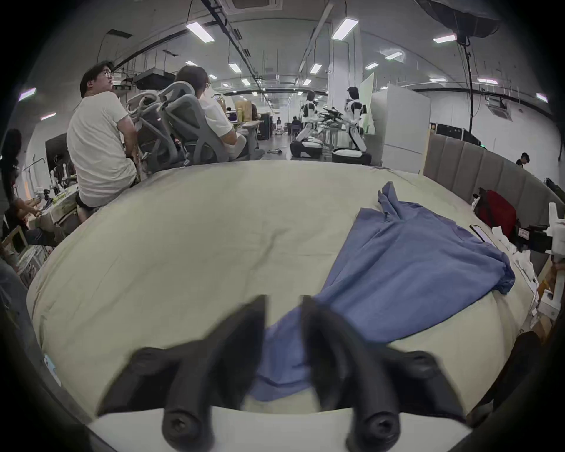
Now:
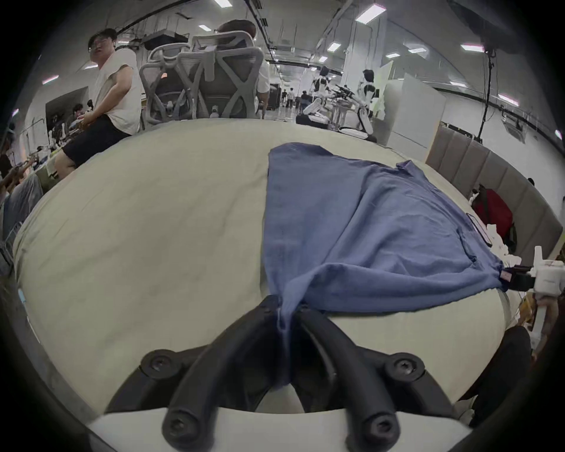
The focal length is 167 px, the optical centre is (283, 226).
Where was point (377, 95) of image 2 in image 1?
[364, 111]
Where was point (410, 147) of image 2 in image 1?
[405, 158]
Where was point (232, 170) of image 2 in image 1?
[234, 242]
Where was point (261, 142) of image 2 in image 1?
[259, 196]
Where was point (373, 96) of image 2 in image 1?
[361, 113]
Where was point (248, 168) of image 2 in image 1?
[250, 237]
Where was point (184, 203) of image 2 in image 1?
[195, 290]
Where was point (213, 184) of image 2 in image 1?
[219, 264]
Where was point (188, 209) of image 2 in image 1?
[200, 298]
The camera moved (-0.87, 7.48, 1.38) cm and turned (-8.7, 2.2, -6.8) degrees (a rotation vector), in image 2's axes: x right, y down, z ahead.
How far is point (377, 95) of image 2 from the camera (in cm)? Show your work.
In image 1: (364, 111)
Lens distortion: too large to triangulate
Depth by eye ≈ 194.7 cm
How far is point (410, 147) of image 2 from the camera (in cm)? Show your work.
In image 1: (405, 158)
Lens distortion: too large to triangulate
Depth by eye ≈ 232.8 cm
